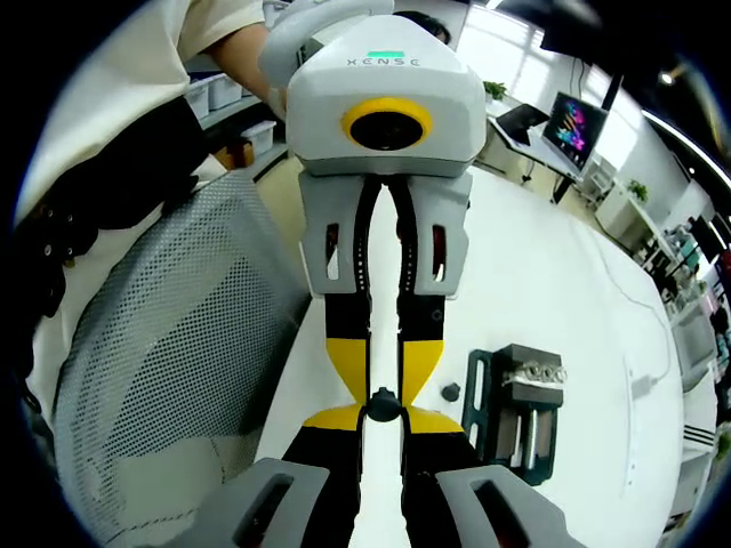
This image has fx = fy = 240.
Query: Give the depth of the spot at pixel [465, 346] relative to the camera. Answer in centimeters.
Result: 25.8 cm
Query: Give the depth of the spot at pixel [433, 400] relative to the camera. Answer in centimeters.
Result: 21.9 cm
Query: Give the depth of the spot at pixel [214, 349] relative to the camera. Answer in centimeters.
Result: 18.3 cm
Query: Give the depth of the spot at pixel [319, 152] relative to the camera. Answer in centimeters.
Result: 8.1 cm
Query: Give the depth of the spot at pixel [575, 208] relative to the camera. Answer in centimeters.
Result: 245.6 cm
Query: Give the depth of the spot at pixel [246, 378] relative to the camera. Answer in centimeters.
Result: 21.6 cm
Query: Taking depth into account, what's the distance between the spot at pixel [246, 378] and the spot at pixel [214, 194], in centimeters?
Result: 18.2 cm
